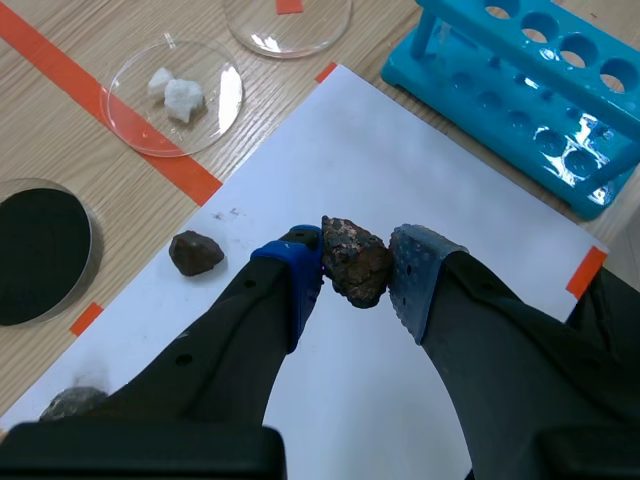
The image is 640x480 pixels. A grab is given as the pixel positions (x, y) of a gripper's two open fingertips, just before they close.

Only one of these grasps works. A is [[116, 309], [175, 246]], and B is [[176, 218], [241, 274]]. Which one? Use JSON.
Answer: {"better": "B", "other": "finger_hits_object"}

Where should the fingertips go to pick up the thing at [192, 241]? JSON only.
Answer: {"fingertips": [[169, 288], [225, 226]]}

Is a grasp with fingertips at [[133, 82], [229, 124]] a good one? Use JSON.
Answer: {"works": false, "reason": "blocked"}

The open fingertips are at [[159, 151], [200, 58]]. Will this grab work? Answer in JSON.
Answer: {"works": true}

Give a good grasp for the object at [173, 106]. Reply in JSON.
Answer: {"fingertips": [[175, 141], [198, 71]]}

